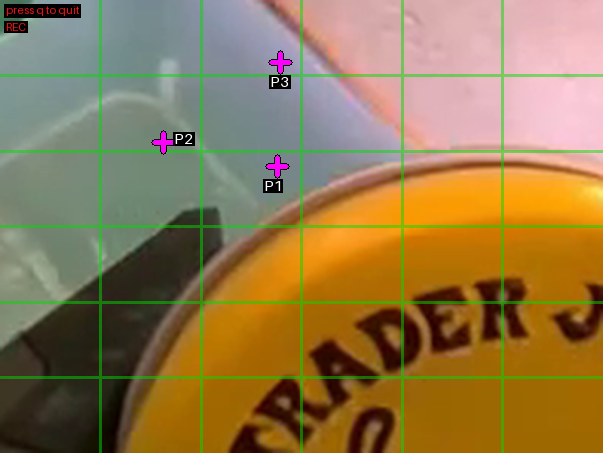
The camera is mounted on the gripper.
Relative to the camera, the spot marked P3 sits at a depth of 0.297 meters.
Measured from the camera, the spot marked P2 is 0.350 meters away.
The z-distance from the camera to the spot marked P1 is 0.336 meters.
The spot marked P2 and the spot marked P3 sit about 0.070 meters from each other.
